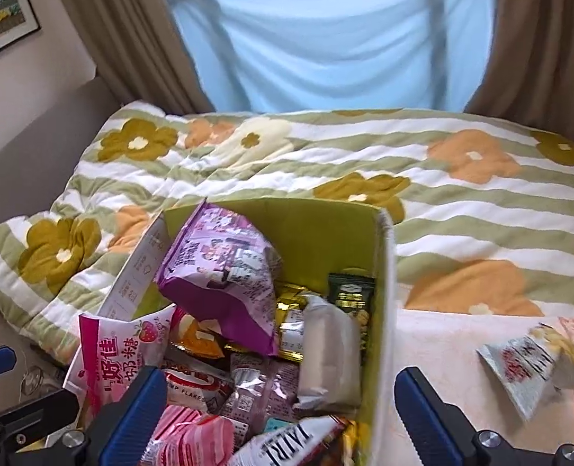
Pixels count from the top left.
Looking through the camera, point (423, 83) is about 1142 millimetres away.
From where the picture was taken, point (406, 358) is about 289 millimetres away.
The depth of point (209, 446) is 163 millimetres.
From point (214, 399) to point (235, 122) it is 1040 millimetres.
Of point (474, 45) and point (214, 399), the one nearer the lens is point (214, 399).
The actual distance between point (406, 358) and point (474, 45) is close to 1260 millimetres.
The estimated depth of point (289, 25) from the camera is 1105 millimetres.
